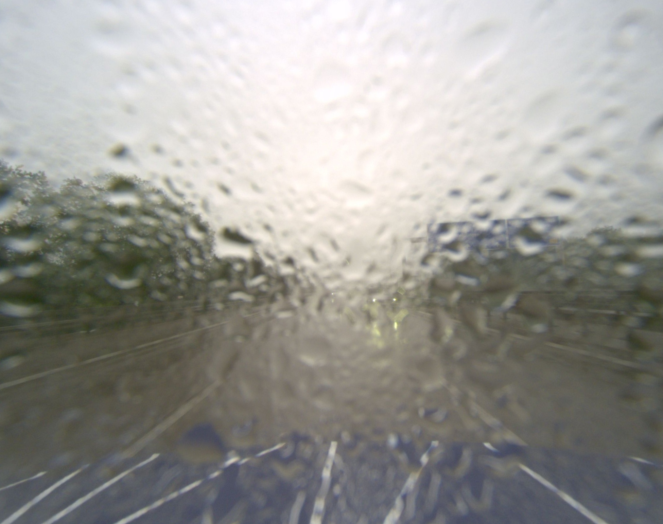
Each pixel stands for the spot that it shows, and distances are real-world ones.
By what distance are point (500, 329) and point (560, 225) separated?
35782 mm

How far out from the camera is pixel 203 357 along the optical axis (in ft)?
25.1

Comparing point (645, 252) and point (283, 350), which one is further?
point (645, 252)

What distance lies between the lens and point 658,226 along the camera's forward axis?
74995mm

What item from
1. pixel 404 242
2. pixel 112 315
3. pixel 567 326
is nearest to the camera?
pixel 567 326

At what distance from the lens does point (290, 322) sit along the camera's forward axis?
15.5m

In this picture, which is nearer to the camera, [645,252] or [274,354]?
[274,354]

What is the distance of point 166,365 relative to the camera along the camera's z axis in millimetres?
7006

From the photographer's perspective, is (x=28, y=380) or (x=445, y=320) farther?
(x=445, y=320)

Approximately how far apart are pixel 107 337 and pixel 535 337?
15.6 meters

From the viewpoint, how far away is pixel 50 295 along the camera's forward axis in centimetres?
3399

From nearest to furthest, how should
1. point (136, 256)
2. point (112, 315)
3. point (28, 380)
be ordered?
point (28, 380) → point (112, 315) → point (136, 256)

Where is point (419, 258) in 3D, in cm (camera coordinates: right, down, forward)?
(1142, -37, 3848)

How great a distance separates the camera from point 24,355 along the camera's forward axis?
867 centimetres

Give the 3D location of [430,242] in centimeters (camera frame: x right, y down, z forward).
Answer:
(1264, -229, 3799)

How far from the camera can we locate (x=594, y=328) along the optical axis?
7.31 m

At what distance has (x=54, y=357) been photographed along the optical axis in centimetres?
834

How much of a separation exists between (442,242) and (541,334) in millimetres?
30249

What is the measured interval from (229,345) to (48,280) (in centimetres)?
3632

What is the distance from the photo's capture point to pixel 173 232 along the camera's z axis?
32.9m

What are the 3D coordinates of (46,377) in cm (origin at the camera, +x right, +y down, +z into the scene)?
(-606, 248, 620)

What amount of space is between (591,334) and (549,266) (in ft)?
197

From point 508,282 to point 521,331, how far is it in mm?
50238
